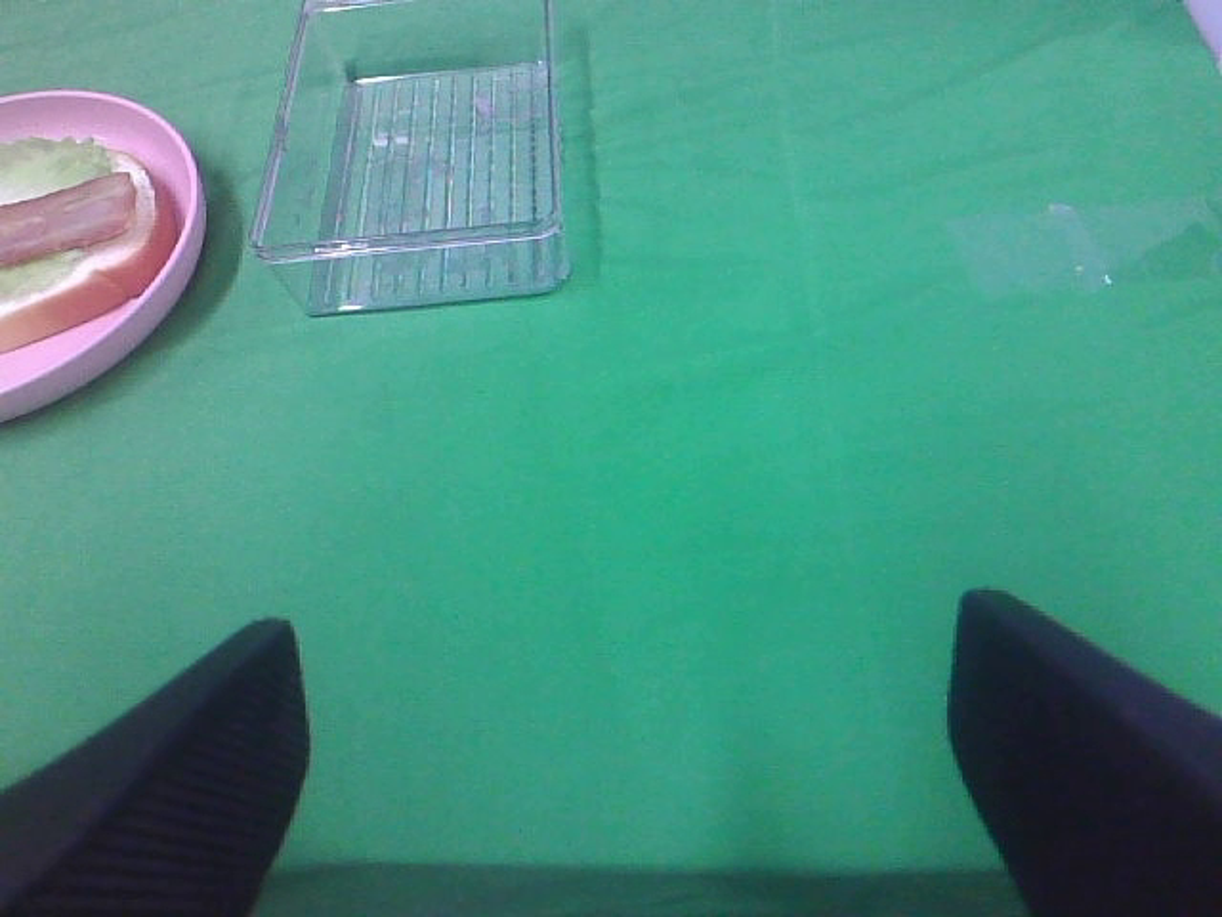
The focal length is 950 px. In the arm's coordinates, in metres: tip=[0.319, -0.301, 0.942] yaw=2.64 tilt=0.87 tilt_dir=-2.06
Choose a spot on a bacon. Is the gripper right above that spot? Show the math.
Bacon: pixel (83, 214)
Going straight down, the gripper lands at: (608, 842)
Offset right in the image: about -0.241 m
Offset up in the image: about 0.271 m
Image right, in the arm's axes = (cos(yaw), sin(yaw)) = (cos(2.64), sin(2.64)) = (-0.877, 0.481)
Image up, in the arm's axes = (-sin(yaw), cos(yaw)) = (-0.481, -0.877)
Move = offset right * image right + offset up * image up = -0.241 * (-0.877, 0.481) + 0.271 * (-0.481, -0.877) = (0.081, -0.354) m
Goal = tip + move = (0.319, -0.301) + (0.081, -0.354) = (0.400, -0.655) m
Length of the move = sqrt(0.081^2 + (-0.354)^2) = 0.363 m
Lined up (within 0.02 m)? 0.363 >= 0.02, so no
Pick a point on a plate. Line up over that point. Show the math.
Plate: pixel (58, 363)
Going straight down, the gripper lands at: (608, 842)
Offset right in the image: about -0.227 m
Offset up in the image: about 0.186 m
Image right, in the arm's axes = (cos(yaw), sin(yaw)) = (cos(2.64), sin(2.64)) = (-0.877, 0.481)
Image up, in the arm's axes = (-sin(yaw), cos(yaw)) = (-0.481, -0.877)
Move = offset right * image right + offset up * image up = -0.227 * (-0.877, 0.481) + 0.186 * (-0.481, -0.877) = (0.110, -0.272) m
Goal = tip + move = (0.319, -0.301) + (0.110, -0.272) = (0.429, -0.573) m
Length of the move = sqrt(0.110^2 + (-0.272)^2) = 0.293 m
Lined up already (within 0.02 m)? 0.293 >= 0.02, so no
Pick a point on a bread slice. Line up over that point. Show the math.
Bread slice: pixel (121, 266)
Going straight down, the gripper lands at: (608, 842)
Offset right in the image: about -0.221 m
Offset up in the image: about 0.246 m
Image right, in the arm's axes = (cos(yaw), sin(yaw)) = (cos(2.64), sin(2.64)) = (-0.877, 0.481)
Image up, in the arm's axes = (-sin(yaw), cos(yaw)) = (-0.481, -0.877)
Move = offset right * image right + offset up * image up = -0.221 * (-0.877, 0.481) + 0.246 * (-0.481, -0.877) = (0.075, -0.322) m
Goal = tip + move = (0.319, -0.301) + (0.075, -0.322) = (0.394, -0.623) m
Length of the move = sqrt(0.075^2 + (-0.322)^2) = 0.331 m
Lined up already (within 0.02 m)? 0.331 >= 0.02, so no
